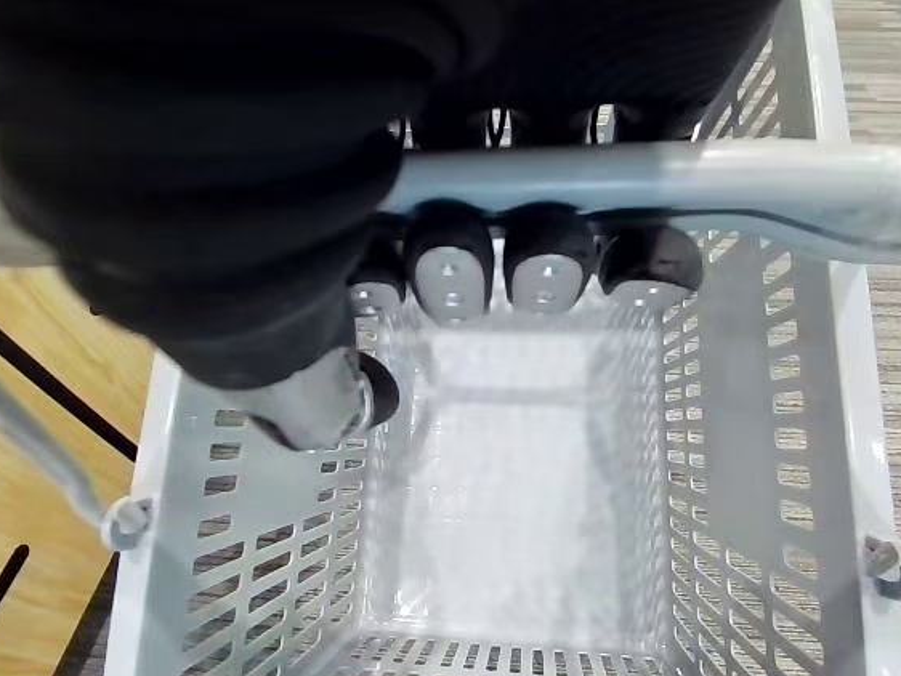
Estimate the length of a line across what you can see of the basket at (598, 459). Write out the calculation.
Actual size ≈ 25.6 cm
Edges: (138, 463), (884, 458)
Size in pixels = √((884 - 138)² + (463 - 458)²) = 746 px
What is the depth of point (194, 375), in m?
0.082
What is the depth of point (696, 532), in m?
0.263
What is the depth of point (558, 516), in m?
0.318
